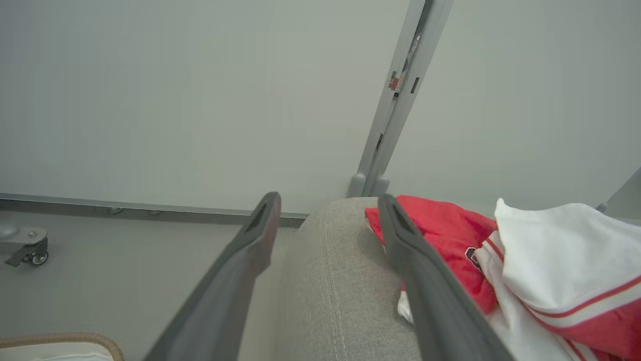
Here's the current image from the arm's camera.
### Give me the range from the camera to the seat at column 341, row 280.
26.6 centimeters

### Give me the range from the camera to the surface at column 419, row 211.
25.8 centimeters

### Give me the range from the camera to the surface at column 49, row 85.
45.2 centimeters

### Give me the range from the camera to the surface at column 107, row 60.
44.5 centimeters

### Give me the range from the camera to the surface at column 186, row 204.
64.9 centimeters

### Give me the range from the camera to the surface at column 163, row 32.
43.3 centimeters

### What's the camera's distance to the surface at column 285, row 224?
77.6 centimeters

